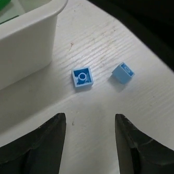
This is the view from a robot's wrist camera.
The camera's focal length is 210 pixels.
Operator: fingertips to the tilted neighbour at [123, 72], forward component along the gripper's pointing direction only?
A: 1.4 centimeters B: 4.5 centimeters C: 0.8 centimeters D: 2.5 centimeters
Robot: B
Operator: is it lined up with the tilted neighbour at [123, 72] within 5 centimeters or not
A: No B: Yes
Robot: B
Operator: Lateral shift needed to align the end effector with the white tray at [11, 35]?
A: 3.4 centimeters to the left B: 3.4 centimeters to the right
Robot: A
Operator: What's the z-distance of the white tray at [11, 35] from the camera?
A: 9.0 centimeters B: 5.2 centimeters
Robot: A
